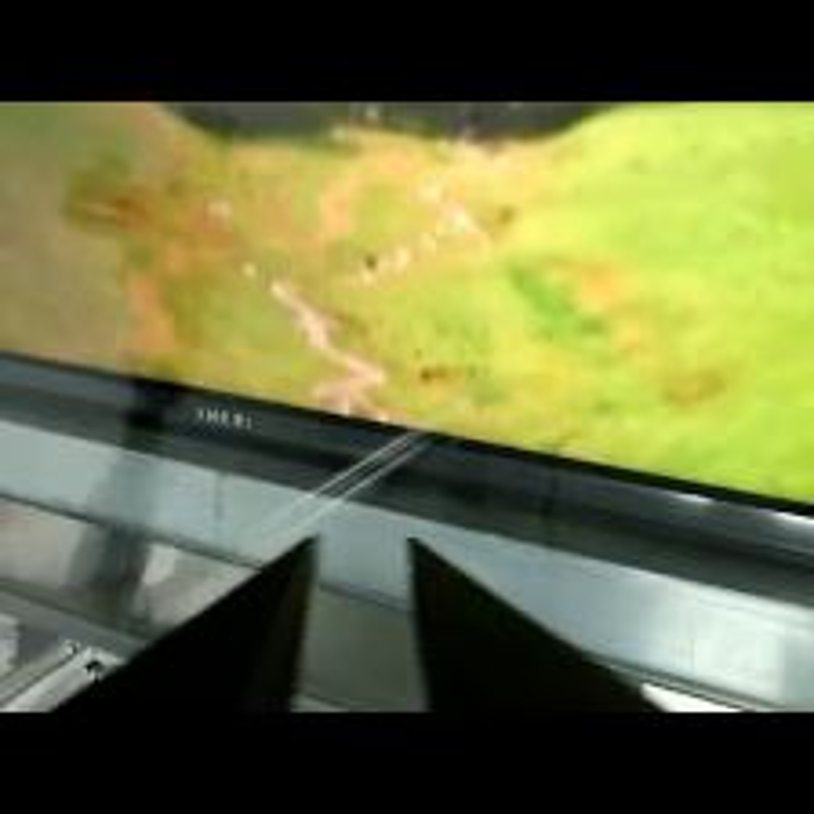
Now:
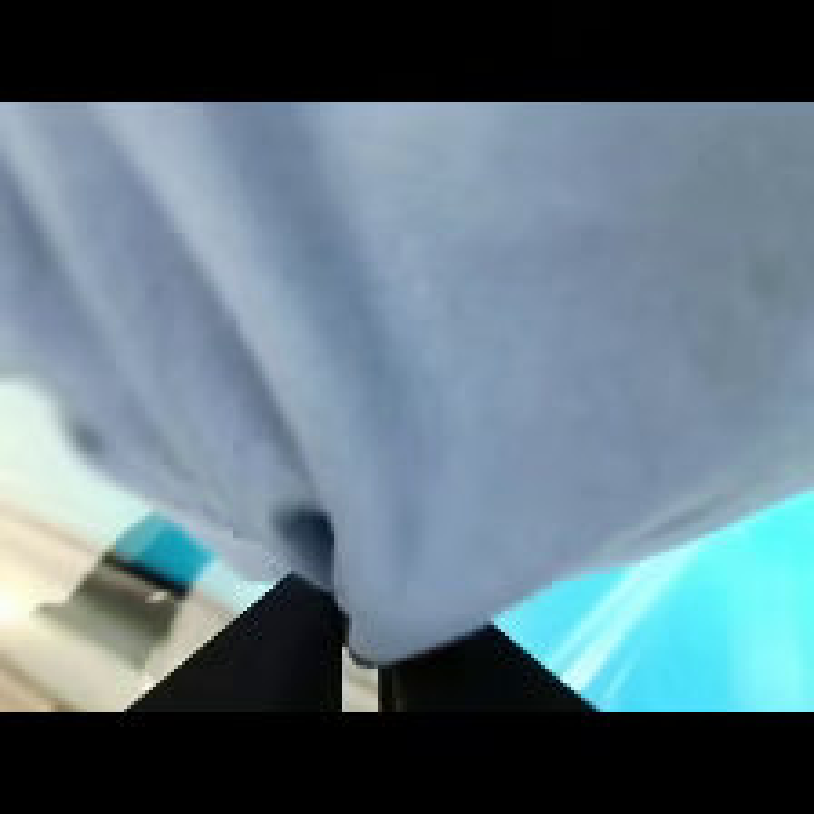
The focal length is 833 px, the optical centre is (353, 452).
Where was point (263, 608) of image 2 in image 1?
on the gripper
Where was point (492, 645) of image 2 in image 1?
on the gripper
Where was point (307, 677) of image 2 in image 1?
on the gripper
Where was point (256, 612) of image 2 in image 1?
on the gripper
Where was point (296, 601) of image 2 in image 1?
on the gripper
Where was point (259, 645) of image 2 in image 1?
on the gripper
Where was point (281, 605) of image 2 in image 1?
on the gripper
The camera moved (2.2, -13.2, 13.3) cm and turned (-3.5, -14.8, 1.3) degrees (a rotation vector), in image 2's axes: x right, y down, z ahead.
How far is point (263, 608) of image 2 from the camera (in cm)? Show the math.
Same point in image 1: it moves with the camera, so can't triangulate
Estimated depth ≈ 15.6 cm
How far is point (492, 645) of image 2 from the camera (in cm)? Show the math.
Same point in image 1: it moves with the camera, so can't triangulate
Estimated depth ≈ 14.0 cm
